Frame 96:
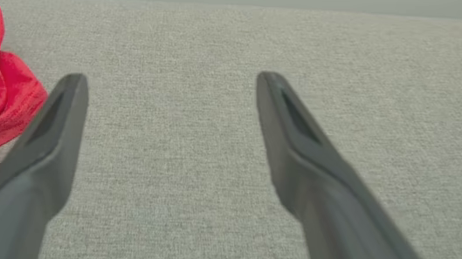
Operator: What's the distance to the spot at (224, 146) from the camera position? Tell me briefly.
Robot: The camera is 29.0 cm from the spot at (224, 146).
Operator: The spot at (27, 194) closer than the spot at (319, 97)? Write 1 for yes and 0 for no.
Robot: 1
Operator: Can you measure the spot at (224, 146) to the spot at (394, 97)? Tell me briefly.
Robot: roughly 15.3 cm
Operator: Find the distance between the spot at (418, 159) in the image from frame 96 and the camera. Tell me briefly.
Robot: Roughly 31.3 cm.
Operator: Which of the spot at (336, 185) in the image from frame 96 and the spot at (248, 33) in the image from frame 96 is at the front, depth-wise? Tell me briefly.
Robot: The spot at (336, 185) in the image from frame 96, it seems.
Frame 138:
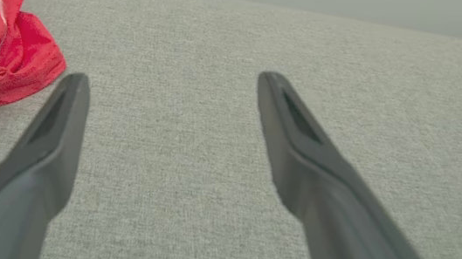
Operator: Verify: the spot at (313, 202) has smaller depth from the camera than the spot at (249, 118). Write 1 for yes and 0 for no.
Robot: 1
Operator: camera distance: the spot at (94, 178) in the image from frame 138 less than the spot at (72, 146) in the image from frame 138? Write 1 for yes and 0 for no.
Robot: 0
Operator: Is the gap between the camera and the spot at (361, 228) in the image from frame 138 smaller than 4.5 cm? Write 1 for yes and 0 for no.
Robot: 0
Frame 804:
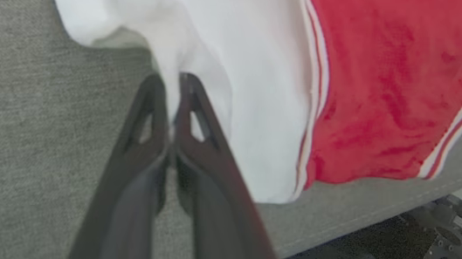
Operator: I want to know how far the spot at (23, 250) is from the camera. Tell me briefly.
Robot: Approximately 15.1 cm.
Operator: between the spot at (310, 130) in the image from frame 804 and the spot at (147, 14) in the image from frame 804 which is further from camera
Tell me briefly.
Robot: The spot at (310, 130) in the image from frame 804 is the farther one.
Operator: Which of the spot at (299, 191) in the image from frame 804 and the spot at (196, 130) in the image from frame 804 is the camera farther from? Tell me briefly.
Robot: The spot at (299, 191) in the image from frame 804 is further away.
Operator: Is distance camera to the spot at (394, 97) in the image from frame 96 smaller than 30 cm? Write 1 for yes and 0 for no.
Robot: 0
